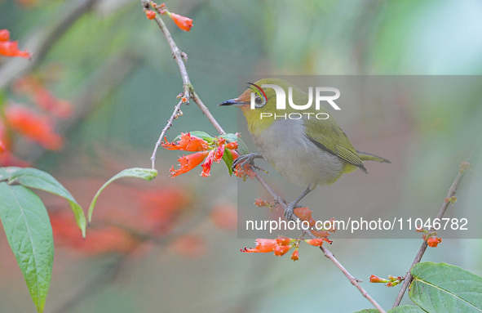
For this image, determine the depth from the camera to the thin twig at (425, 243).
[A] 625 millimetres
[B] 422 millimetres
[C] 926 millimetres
B
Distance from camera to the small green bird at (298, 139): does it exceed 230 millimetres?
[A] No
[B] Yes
B
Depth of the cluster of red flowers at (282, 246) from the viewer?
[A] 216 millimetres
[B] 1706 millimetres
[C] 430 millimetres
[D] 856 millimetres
C
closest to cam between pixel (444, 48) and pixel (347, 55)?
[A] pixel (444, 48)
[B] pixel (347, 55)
A
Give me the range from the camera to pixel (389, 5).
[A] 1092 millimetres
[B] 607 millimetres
B
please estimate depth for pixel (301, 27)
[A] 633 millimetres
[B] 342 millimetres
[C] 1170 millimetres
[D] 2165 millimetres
A
